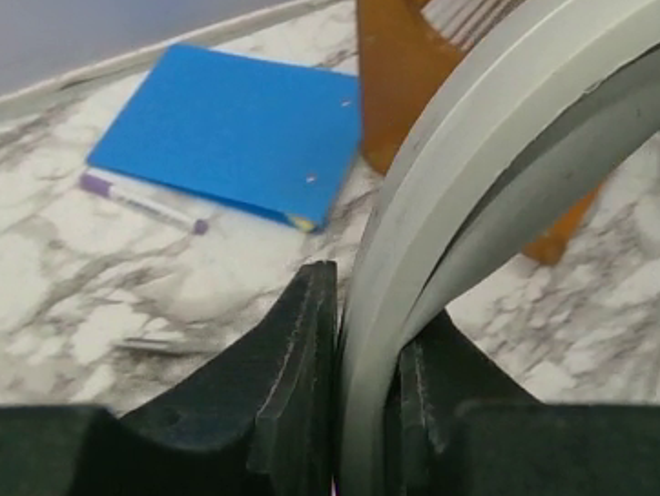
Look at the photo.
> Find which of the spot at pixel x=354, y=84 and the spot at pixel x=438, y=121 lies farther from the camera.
the spot at pixel x=354, y=84
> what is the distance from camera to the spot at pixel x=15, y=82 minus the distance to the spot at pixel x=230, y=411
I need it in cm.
~62.5 centimeters
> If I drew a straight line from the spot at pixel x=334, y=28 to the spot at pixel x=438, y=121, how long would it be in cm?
~65.2 centimeters
